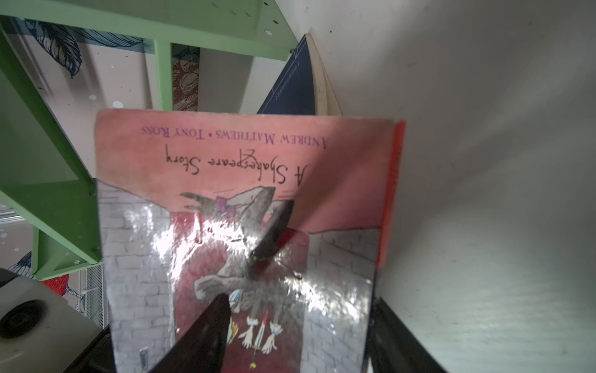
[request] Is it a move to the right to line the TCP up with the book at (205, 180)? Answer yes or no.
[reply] no
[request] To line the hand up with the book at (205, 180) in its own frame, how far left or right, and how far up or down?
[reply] You'd move 1.5in left and 2.0in up.
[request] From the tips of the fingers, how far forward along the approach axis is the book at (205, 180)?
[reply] Roughly 0.7in ahead of the tips.
